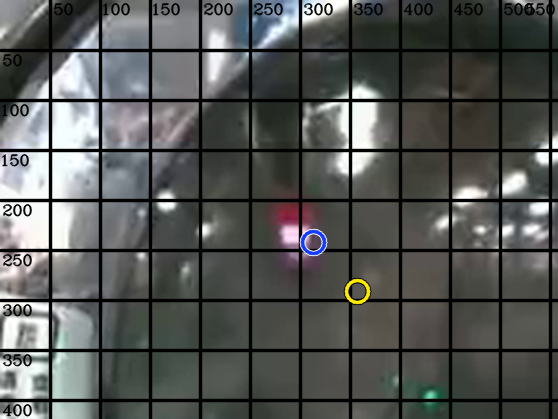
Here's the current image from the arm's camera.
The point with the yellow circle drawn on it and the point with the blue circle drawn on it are 41 millimeters apart.
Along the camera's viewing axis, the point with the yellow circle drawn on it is 514 millimeters out.
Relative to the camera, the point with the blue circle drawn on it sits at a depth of 504 millimeters.
